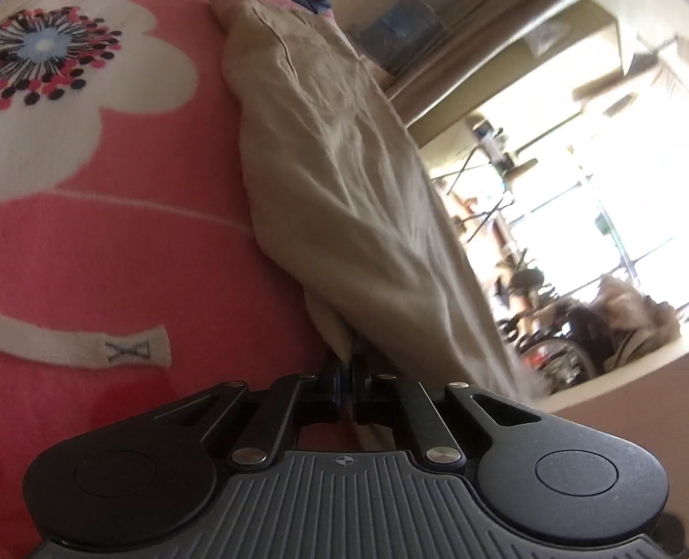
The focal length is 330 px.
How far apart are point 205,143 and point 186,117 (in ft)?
0.081

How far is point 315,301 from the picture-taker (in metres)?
0.159

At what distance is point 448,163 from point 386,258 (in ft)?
6.876

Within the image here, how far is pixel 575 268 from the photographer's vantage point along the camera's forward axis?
91.06 inches

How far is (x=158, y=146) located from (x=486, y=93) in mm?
1868

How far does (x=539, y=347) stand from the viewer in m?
1.468

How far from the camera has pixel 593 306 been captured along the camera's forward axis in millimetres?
1280

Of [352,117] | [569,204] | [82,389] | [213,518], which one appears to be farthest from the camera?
[569,204]

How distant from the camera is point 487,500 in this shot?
0.047 meters

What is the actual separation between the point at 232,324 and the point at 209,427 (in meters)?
0.076

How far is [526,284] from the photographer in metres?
1.671

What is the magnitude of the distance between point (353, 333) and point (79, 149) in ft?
0.547

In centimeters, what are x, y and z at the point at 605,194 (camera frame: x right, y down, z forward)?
(224.9, -74.9, 209.6)

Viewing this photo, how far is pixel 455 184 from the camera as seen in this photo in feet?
7.153

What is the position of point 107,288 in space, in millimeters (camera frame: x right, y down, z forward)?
(-95, 3, 107)

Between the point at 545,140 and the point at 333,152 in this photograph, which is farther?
the point at 545,140

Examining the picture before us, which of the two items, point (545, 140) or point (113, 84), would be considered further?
point (545, 140)

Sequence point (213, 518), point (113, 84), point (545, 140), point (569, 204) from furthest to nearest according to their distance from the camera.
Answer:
point (569, 204)
point (545, 140)
point (113, 84)
point (213, 518)

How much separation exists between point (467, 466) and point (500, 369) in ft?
0.899

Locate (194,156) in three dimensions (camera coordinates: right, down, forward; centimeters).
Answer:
(-8.6, -7.1, 16.5)

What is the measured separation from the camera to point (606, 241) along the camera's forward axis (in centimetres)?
209.5

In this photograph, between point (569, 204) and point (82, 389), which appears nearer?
point (82, 389)

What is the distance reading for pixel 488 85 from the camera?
4.781ft
